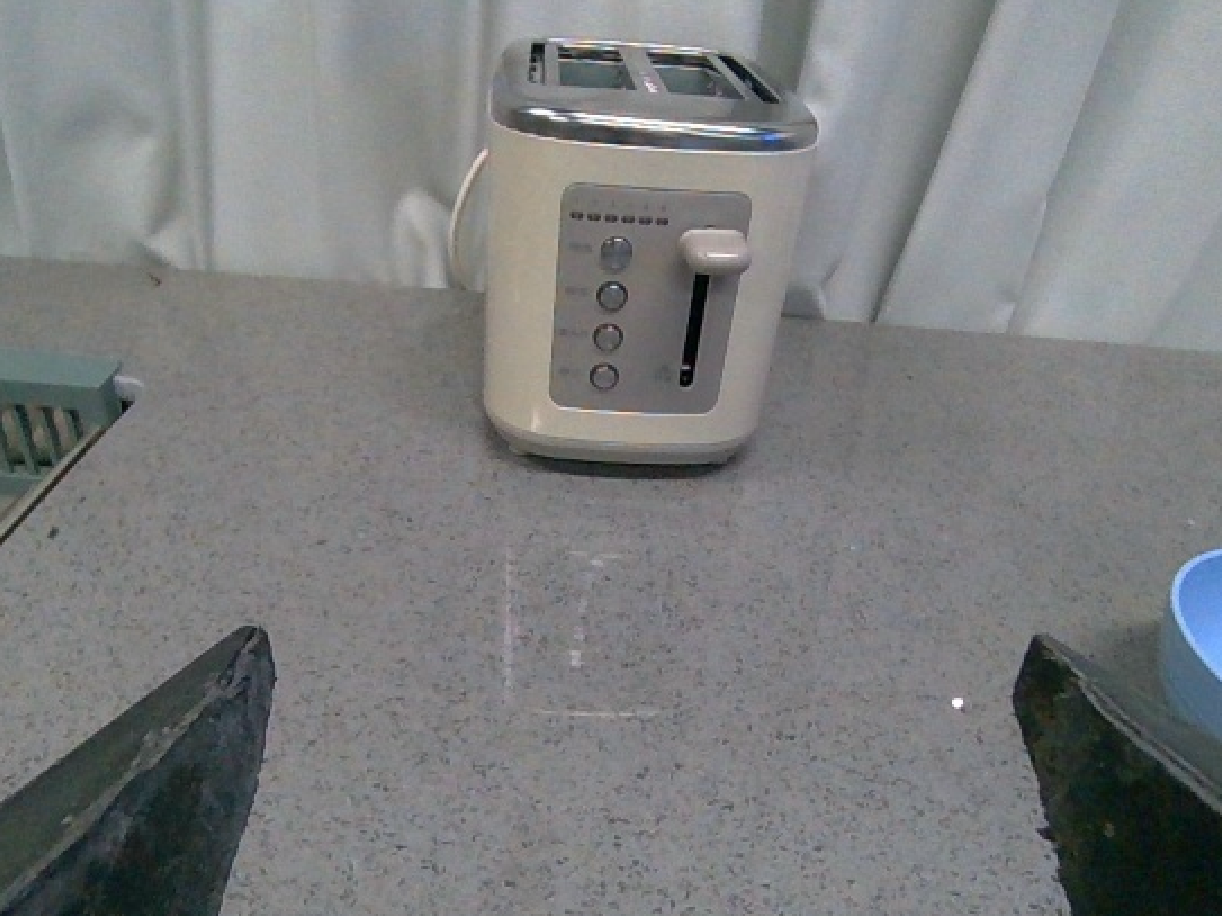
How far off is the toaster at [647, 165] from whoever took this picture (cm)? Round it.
approximately 39 cm
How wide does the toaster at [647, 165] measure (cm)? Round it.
approximately 14 cm
